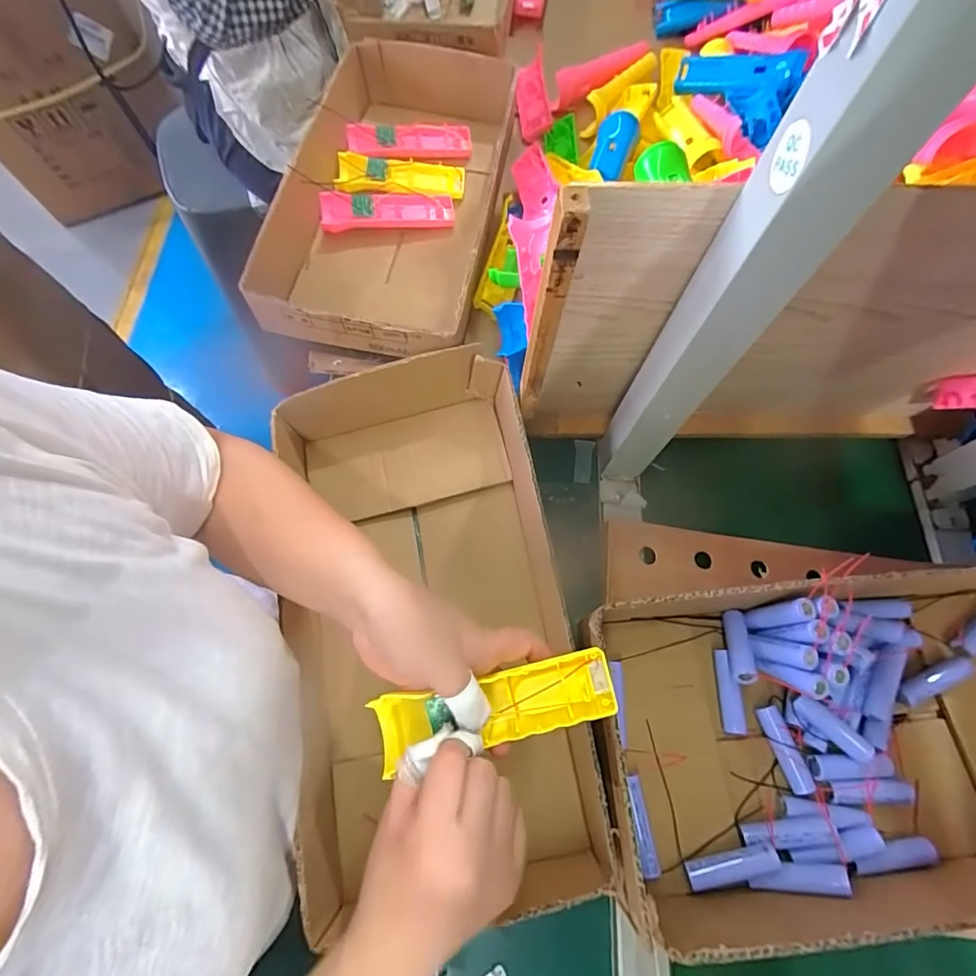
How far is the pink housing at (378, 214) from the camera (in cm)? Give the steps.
Opposite edges: (320, 212), (454, 212)
Real size: about 16.3 cm
Apparent size = 454 - 320 = 134 px
Focal length: about 510 px
Depth = focal length * real size / apparent size = 510 * 16.3 / 134 = 62.0 cm
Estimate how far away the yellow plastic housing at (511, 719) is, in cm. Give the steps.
Opposite edges: (381, 738), (611, 676)
Real size: about 15.4 cm
Apparent size = sqrt((611 - 381)^2 + (738 - 676)^2) = 238 px
Depth = focal length * real size / apparent size = 510 * 15.4 / 238 = 33.0 cm
